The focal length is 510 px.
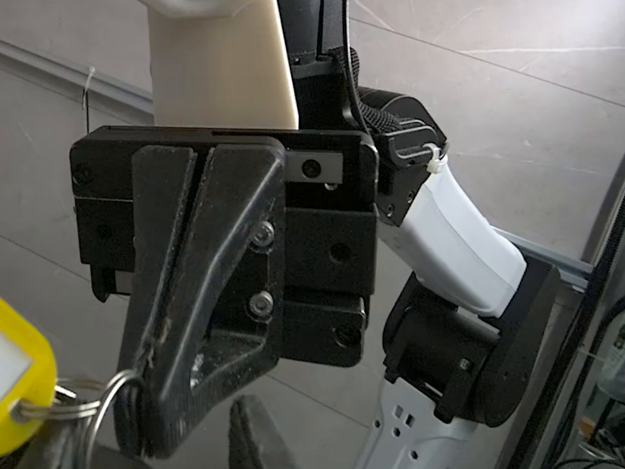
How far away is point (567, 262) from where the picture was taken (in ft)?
2.58

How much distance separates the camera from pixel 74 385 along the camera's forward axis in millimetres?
93

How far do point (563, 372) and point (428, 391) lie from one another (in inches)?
15.05

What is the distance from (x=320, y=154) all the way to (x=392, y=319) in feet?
1.12

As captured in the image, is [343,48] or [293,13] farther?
[343,48]

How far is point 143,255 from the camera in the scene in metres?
0.12

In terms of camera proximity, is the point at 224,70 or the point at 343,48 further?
the point at 343,48

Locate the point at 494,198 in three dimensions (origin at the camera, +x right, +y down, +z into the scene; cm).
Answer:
(22.9, -5.5, 79.7)

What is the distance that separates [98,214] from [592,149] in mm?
760

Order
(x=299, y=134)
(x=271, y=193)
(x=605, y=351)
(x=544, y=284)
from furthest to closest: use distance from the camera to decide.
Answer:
(x=605, y=351), (x=544, y=284), (x=299, y=134), (x=271, y=193)

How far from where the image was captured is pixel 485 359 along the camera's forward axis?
460 millimetres

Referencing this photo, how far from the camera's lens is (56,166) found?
76.4 centimetres

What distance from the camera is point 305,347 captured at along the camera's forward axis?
17.9cm

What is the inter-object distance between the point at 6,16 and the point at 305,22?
0.74 meters

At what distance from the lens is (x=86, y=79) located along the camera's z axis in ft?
2.38

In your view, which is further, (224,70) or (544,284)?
(544,284)

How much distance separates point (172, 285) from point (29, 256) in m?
0.80

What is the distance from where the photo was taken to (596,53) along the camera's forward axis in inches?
30.62

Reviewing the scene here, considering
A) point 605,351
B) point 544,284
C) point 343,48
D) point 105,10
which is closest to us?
point 343,48

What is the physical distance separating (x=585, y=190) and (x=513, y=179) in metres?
0.08

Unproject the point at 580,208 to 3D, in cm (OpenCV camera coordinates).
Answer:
(32.9, -4.3, 80.3)

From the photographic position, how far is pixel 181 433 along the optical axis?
10.9 centimetres

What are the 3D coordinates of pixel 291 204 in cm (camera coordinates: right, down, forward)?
(-0.8, -1.0, 17.7)
